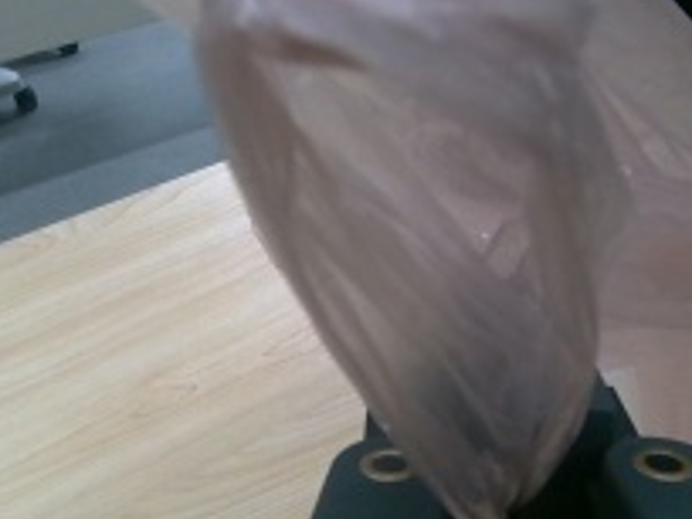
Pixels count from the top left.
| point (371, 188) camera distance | 7.6 centimetres |
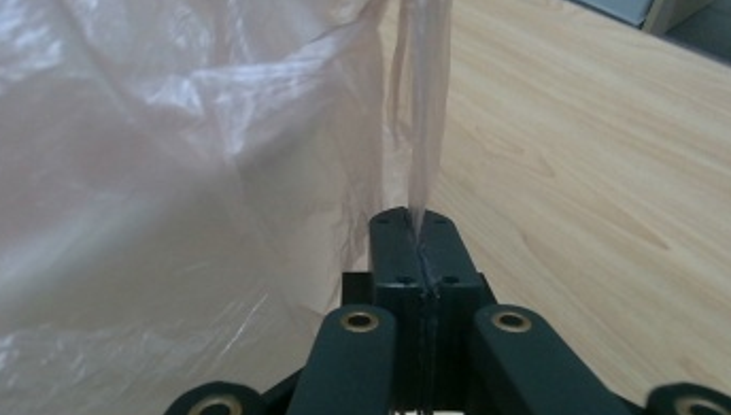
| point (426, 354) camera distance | 8.1 centimetres |
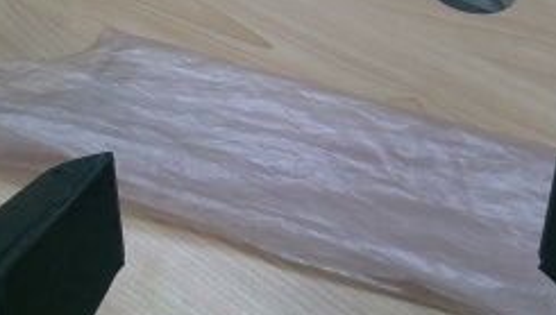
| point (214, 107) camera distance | 21.9 centimetres |
